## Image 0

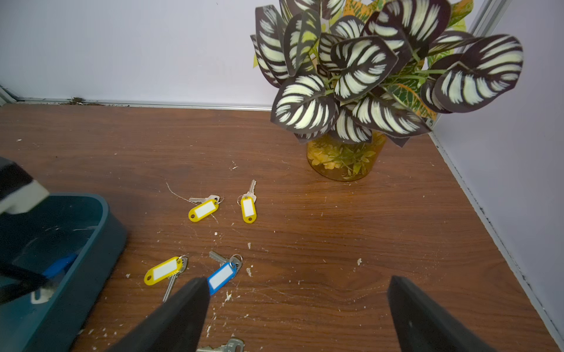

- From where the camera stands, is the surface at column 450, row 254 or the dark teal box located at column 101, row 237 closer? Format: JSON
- {"result": "dark teal box located at column 101, row 237"}
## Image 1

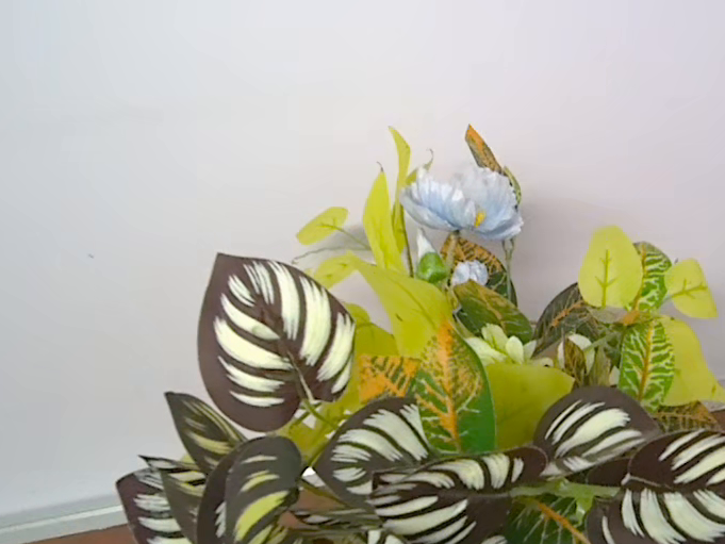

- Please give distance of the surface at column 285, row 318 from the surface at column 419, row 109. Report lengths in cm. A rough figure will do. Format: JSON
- {"result_cm": 26}
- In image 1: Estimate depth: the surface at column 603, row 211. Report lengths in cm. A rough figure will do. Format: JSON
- {"result_cm": 53}
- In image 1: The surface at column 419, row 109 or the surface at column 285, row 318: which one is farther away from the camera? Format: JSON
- {"result": "surface at column 419, row 109"}
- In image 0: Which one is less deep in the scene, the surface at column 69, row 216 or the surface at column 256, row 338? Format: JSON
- {"result": "surface at column 256, row 338"}
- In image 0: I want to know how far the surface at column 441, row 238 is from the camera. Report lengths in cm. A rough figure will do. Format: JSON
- {"result_cm": 32}
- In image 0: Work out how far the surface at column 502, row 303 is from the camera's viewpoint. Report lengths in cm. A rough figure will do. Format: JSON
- {"result_cm": 26}
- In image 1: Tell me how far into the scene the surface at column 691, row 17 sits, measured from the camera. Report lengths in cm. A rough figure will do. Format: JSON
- {"result_cm": 48}
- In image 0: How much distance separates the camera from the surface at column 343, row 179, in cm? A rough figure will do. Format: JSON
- {"result_cm": 39}
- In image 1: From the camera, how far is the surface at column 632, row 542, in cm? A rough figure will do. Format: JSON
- {"result_cm": 25}
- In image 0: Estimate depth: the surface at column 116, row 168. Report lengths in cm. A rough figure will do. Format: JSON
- {"result_cm": 42}
